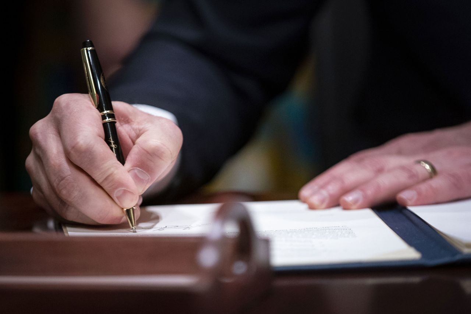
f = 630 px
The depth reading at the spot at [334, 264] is 14.1 inches.
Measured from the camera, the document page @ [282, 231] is 16.4 inches away.
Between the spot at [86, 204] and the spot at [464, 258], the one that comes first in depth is the spot at [464, 258].
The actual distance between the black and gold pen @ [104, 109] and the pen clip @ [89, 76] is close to 1.0 inches.
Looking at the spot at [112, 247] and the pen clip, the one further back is the pen clip.
